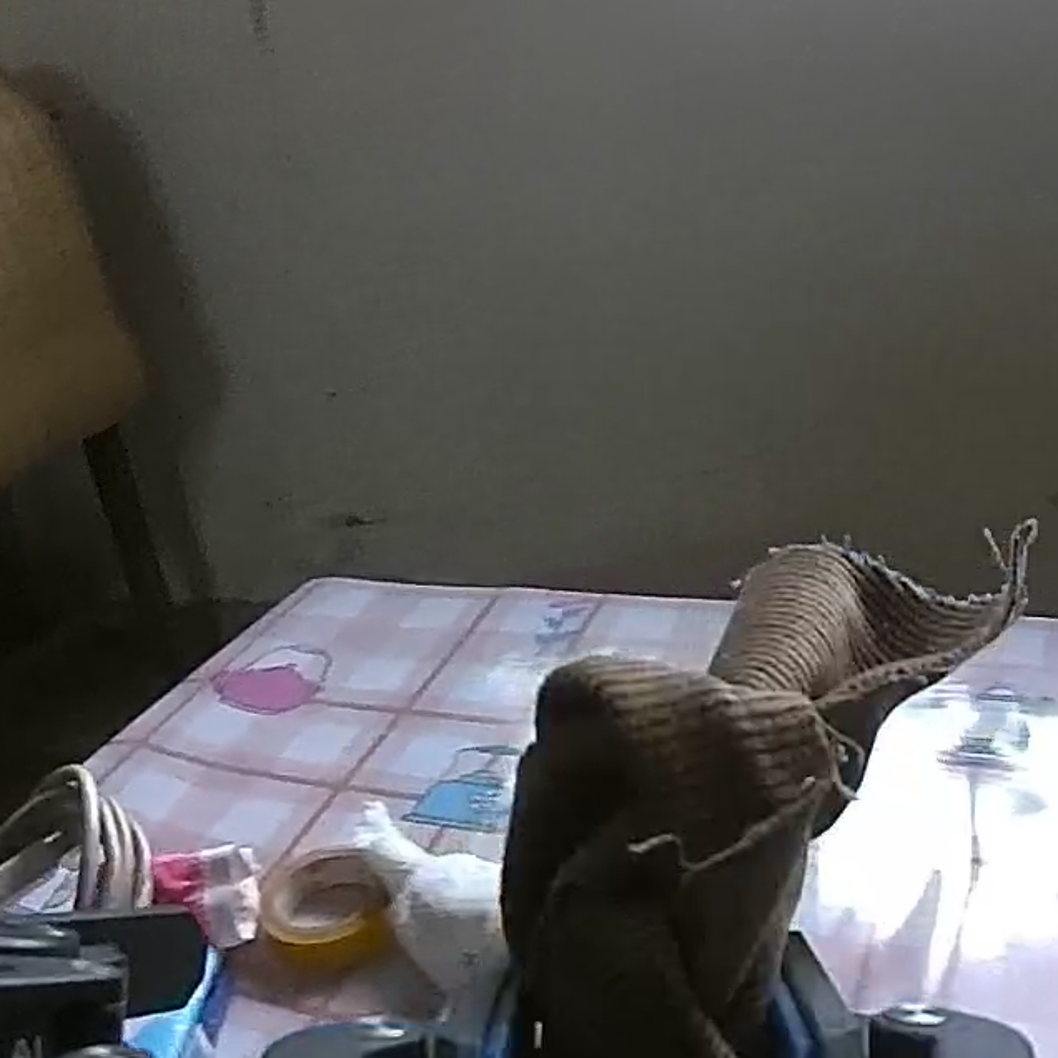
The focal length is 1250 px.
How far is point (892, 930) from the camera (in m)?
0.463
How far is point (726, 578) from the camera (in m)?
1.343
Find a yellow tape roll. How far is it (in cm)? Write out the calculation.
Pixel: (328, 904)
Endpoints: (270, 942), (385, 885)
Size in the image = √((385 − 270)² + (942 − 885)²) = 128 px
Real size ≈ 5.4 cm
Distance from the camera = focal length × real size ÷ size in the image = 1250 × 5.4 ÷ 128 = 52.7 cm
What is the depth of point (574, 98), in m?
1.119
